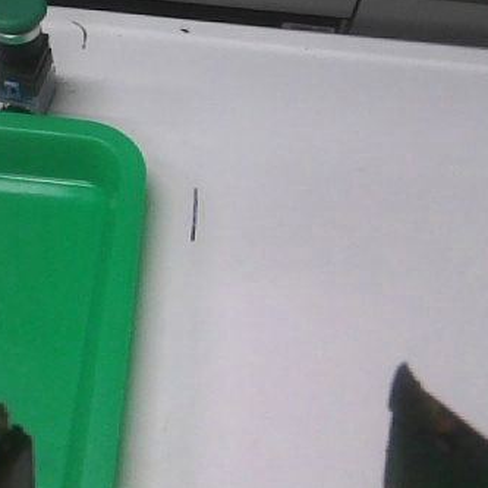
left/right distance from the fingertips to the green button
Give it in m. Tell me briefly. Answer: Probably 0.101 m left.
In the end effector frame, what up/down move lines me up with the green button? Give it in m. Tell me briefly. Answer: Go 0.058 m up.
